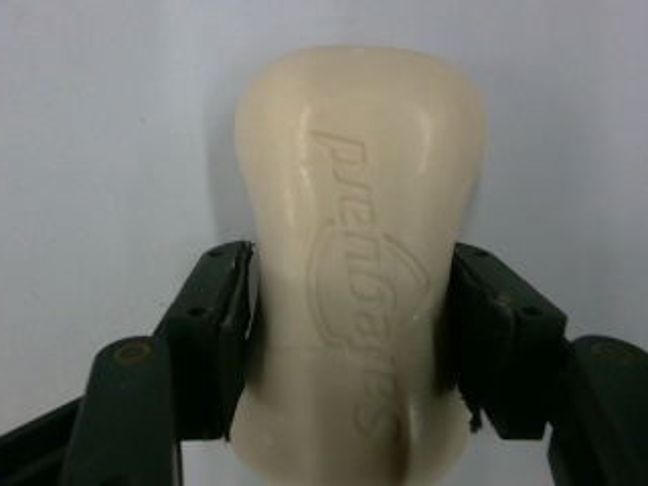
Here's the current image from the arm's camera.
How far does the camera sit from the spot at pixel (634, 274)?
~11.8 centimetres
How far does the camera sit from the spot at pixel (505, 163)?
~11.4 centimetres
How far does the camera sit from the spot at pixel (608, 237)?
~11.7 centimetres
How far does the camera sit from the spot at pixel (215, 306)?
~7.1 centimetres
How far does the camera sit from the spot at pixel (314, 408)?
~7.8 centimetres
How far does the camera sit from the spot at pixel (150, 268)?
~11.1 centimetres
